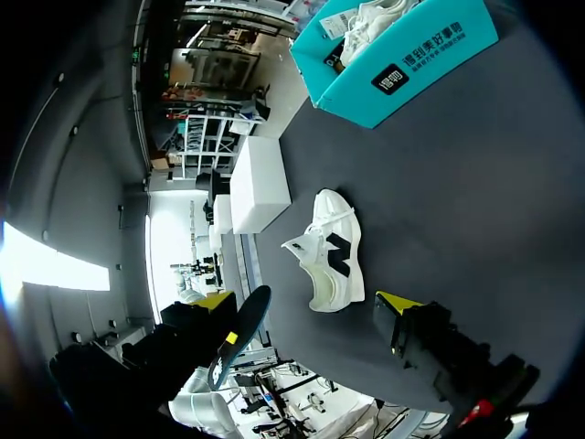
closer one? the spot at 160,240 / the spot at 277,294
Answer: The spot at 277,294, I think.
In three-dimensional space, how far apart are the spot at 160,240 and the spot at 355,199? (Unit: metres)
Answer: Around 5.01 metres, point to point.
The spot at 223,80 is how far from the camera? (Unit: metres)
Answer: Roughly 3.79 metres.
What's the camera's distance to the spot at 158,243? (Unit: metres)
Answer: 3.71 metres, roughly.
Camera-to-spot at 355,199 range? (Unit: metres)
Answer: 0.43 metres or so.
What is the Euclidean distance between the spot at 158,243 and the spot at 189,239? (Unit: metres)
Answer: They're about 0.89 metres apart.
The spot at 277,294 to the spot at 181,218, how far? (Unit: metres)
Answer: Best guess: 4.44 metres.
Please report the distance between the lens and the spot at 189,239. (Unit: metres)
Answer: The depth is 4.08 metres.
